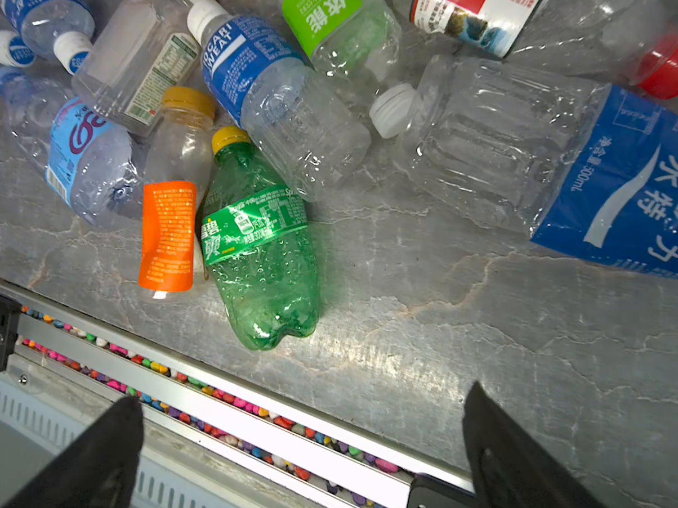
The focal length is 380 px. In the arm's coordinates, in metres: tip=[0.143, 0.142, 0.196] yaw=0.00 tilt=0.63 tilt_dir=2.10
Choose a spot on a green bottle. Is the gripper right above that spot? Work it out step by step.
Green bottle: pixel (257, 243)
Where the gripper would land: (390, 294)
Offset right in the picture ≈ -0.084 m
Offset up in the picture ≈ 0.035 m
Picture right, in the arm's axes = (cos(yaw), sin(yaw)) = (cos(0.00), sin(0.00)) = (1.000, 0.000)
Picture up, in the arm's axes = (-sin(yaw), cos(yaw)) = (0.000, 1.000)
Move = offset right × picture right + offset up × picture up = -0.084 × (1.000, 0.000) + 0.035 × (0.000, 1.000) = (-0.084, 0.035) m
Target = tip + move = (0.143, 0.142) + (-0.084, 0.035) = (0.059, 0.177) m
Distance to move = √((-0.084)² + 0.035²) = 0.091 m
Lined up (within 0.02 m)? 0.091 ≥ 0.02, so no
